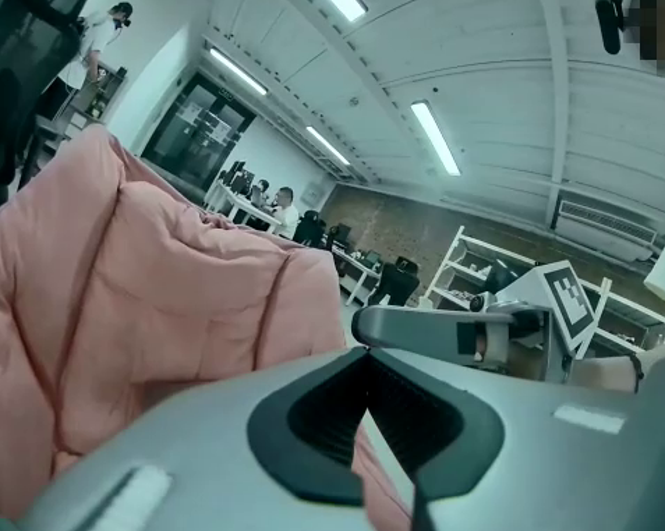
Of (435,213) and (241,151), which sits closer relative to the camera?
(435,213)

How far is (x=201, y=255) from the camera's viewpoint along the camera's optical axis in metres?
0.381

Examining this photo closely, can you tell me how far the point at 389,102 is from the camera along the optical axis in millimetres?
2330

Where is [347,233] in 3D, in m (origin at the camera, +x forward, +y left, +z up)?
(4.934, -0.355, 0.762)

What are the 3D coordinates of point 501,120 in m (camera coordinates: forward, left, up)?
(1.525, -1.788, 1.590)

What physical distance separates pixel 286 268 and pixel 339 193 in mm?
5180

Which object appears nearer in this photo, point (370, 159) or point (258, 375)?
point (258, 375)

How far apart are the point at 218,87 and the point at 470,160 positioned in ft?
18.396

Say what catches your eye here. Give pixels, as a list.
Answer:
- pink backrest [133, 300]

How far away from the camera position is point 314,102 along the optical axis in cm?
336.8

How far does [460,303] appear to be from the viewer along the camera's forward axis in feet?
7.901

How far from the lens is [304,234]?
3355mm

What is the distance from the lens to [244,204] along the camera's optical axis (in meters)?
2.386

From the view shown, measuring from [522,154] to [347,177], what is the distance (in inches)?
164.63

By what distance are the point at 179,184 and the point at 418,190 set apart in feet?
17.996

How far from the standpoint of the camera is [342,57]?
180.7 cm

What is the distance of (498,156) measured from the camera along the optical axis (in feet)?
6.672
